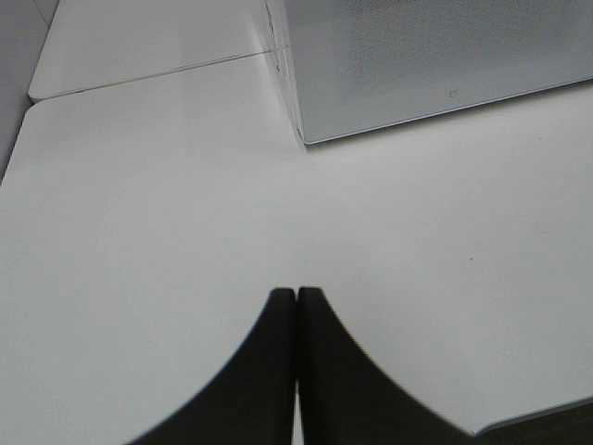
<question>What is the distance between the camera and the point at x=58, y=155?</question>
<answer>around 58.2 centimetres</answer>
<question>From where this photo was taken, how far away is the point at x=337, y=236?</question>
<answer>around 44.0 centimetres</answer>
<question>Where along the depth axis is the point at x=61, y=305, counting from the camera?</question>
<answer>around 42.6 centimetres</answer>
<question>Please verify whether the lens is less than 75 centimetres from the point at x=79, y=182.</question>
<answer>yes</answer>
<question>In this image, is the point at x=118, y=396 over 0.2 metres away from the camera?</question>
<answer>yes</answer>
